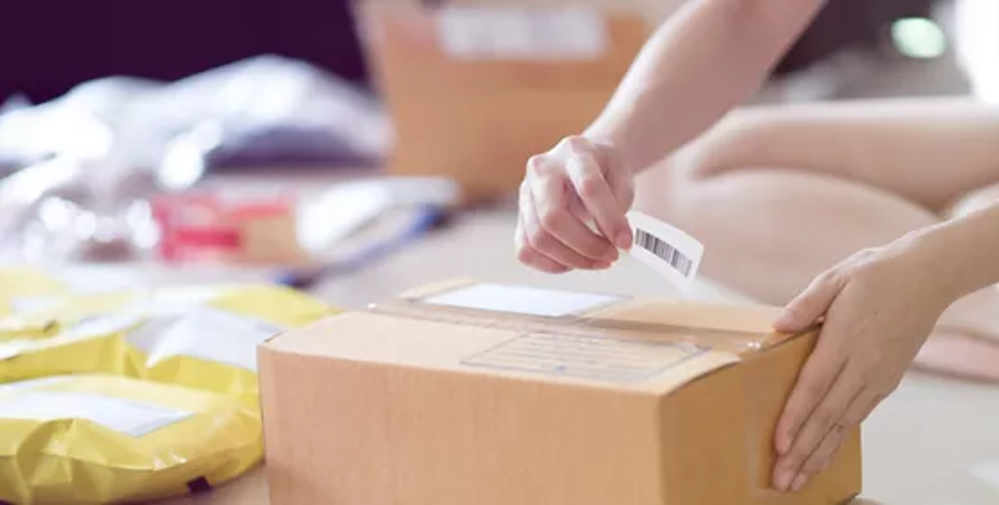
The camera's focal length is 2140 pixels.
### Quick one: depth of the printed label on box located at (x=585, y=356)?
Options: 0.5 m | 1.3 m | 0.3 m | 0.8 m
1.3 m

